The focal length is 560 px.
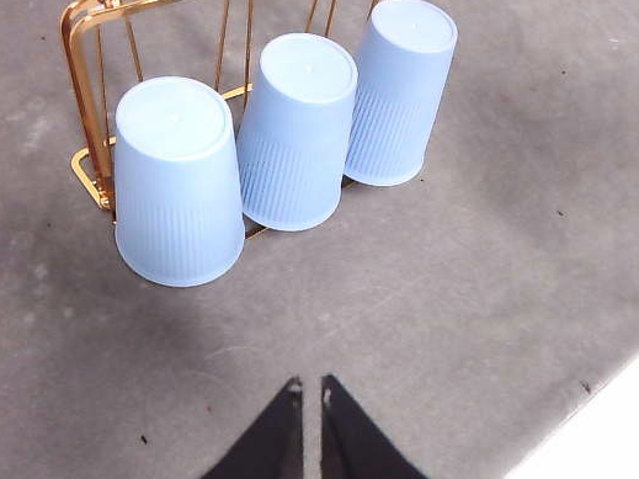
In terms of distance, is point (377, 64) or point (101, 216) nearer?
point (377, 64)

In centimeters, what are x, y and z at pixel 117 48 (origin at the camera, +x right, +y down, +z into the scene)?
(-17.6, -16.6, 49.3)

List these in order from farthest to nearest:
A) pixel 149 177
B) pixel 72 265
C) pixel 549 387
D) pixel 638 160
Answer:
pixel 638 160 → pixel 549 387 → pixel 72 265 → pixel 149 177

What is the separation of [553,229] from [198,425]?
1.116 feet

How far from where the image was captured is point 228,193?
31.4 centimetres

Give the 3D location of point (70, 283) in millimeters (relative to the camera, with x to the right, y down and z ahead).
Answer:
(-170, 30, 381)

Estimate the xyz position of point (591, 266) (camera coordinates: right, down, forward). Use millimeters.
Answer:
(232, 23, 483)

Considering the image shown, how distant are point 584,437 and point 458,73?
0.35m

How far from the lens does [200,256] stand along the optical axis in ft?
1.11

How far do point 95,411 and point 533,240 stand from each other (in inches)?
14.48

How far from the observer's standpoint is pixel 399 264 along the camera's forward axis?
0.44 metres

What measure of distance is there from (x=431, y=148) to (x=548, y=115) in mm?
142

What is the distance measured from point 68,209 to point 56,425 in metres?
0.15

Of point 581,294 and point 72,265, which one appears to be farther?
point 581,294

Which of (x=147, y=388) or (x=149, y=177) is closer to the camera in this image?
(x=149, y=177)

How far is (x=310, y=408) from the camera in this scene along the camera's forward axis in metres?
0.37

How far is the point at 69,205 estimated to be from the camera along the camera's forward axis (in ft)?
1.35

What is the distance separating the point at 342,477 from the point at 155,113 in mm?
236

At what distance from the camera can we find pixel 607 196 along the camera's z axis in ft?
1.73

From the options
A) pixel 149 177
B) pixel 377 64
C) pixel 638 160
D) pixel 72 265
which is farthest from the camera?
pixel 638 160

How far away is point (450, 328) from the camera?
1.393 ft

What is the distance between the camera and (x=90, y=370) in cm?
35.6

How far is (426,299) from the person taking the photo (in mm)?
433
